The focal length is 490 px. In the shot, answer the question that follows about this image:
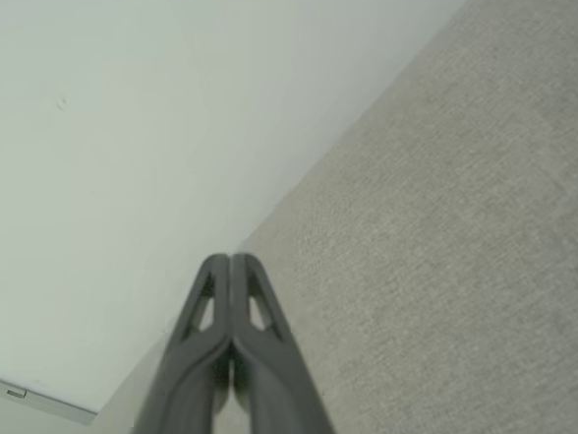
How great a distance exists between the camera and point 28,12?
53.7cm

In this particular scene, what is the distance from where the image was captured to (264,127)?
0.632 m

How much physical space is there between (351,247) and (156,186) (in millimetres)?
420

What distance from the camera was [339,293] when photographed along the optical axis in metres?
0.311

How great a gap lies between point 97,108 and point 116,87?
0.040 meters

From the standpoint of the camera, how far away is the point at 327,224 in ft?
1.236

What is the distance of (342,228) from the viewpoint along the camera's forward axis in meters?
0.355

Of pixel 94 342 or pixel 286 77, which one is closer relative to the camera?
pixel 286 77

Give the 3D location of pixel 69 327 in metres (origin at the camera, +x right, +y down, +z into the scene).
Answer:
(-0.402, 0.201, 0.834)

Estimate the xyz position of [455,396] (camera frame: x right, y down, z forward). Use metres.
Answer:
(0.070, 0.076, 0.211)

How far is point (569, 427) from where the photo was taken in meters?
0.172

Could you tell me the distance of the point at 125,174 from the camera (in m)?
0.661

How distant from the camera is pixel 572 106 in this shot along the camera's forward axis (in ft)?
0.793

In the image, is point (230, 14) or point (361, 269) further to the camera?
point (230, 14)

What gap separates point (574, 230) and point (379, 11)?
425 mm

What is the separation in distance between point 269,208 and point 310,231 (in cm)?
31.1

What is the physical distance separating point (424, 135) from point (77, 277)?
636 mm

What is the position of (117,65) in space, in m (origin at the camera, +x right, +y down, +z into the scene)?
(-0.209, -0.186, 0.577)

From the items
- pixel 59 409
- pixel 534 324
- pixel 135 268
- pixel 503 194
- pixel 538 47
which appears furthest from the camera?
pixel 59 409

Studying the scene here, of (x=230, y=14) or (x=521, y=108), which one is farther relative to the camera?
(x=230, y=14)

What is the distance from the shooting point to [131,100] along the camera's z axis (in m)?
0.602

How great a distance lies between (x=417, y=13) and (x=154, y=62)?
0.305 m

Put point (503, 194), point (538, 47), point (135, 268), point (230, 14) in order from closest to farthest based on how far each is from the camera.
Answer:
point (503, 194) → point (538, 47) → point (230, 14) → point (135, 268)
